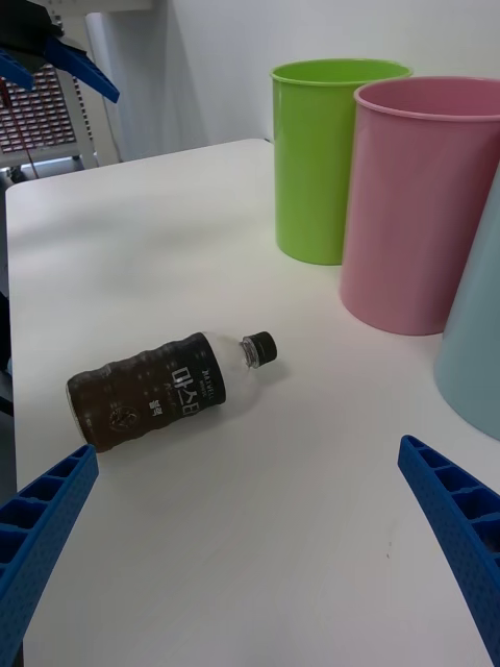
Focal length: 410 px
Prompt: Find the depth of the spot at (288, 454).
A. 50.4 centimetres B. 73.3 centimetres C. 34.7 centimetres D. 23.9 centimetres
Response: C

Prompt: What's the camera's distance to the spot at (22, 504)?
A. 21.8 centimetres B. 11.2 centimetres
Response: B

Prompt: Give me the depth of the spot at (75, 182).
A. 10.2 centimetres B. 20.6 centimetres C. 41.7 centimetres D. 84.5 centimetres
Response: D

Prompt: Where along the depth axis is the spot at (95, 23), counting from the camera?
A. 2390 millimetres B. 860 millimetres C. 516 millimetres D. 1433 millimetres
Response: A

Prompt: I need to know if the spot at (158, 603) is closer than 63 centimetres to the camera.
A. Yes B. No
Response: A

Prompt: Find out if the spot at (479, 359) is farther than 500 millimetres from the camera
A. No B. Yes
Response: A

